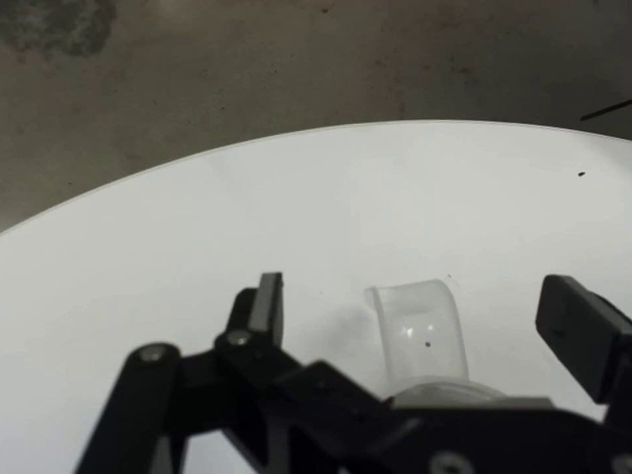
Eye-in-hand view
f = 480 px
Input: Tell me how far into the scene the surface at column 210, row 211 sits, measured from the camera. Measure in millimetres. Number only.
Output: 265
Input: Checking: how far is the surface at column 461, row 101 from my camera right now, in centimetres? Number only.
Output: 109
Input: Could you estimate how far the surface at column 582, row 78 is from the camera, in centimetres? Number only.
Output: 111
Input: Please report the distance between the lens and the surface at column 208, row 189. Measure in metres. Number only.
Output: 0.27
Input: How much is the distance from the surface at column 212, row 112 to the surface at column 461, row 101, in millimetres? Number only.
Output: 557
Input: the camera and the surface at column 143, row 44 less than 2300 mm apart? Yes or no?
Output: Yes
